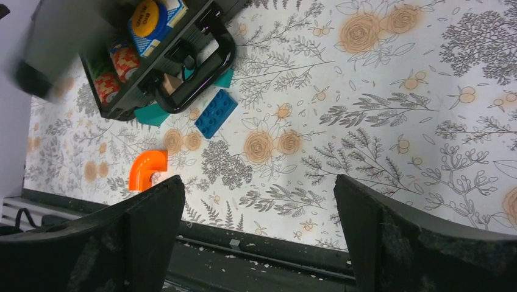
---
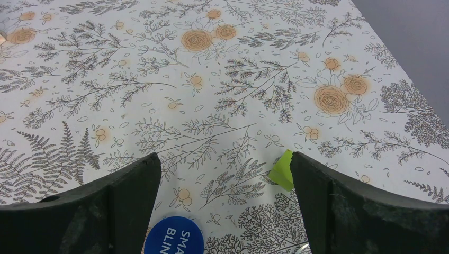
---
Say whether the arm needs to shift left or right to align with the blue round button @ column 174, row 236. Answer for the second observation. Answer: The blue round button @ column 174, row 236 lies to the gripper's left.
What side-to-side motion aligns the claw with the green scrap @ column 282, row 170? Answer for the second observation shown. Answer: The TCP must translate sideways to align with the green scrap @ column 282, row 170, by 4.9cm to the right.
